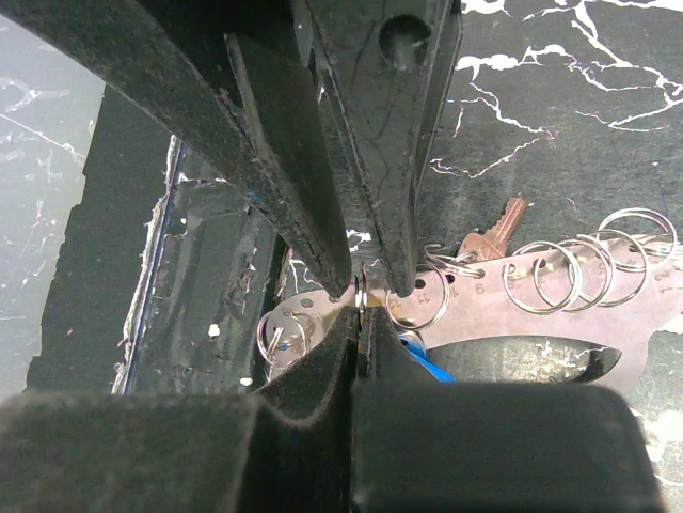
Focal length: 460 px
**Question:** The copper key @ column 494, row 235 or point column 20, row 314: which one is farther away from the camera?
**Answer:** My answer is point column 20, row 314.

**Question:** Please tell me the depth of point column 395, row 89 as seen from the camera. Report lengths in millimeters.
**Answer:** That's 78 millimeters.

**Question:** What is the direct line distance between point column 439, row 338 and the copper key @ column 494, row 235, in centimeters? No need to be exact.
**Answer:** I'd say 6 centimeters.

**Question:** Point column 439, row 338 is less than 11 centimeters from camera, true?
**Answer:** No.

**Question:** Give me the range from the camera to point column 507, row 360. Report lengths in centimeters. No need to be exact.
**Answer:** The depth is 19 centimeters.

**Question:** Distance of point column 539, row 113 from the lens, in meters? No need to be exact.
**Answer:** Approximately 0.21 meters.

